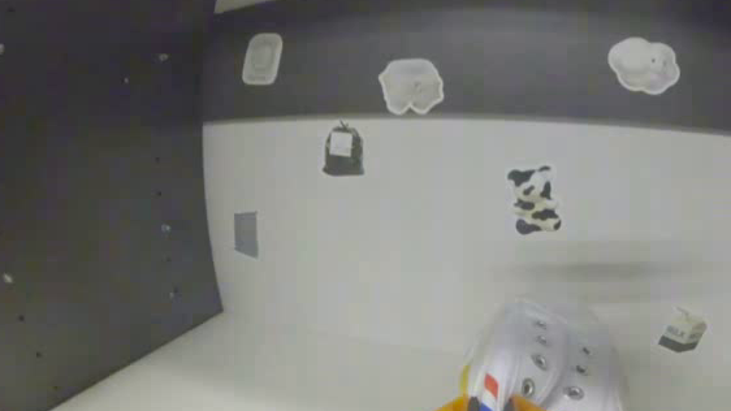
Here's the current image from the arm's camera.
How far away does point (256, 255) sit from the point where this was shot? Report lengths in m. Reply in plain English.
Point (256, 255) has a depth from the camera of 0.381 m.
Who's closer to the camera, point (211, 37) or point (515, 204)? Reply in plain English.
Checking point (211, 37) against point (515, 204), the one with less depth is point (515, 204).
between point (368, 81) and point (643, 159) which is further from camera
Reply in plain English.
As for point (368, 81) and point (643, 159), the farther away is point (368, 81).
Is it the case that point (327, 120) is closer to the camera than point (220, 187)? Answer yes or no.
yes
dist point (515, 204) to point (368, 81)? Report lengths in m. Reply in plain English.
The Euclidean distance from point (515, 204) to point (368, 81) measures 0.150 m.
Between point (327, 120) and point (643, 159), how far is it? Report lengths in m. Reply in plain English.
Measured in 3D, the distance from point (643, 159) to point (327, 120) is 0.235 m.
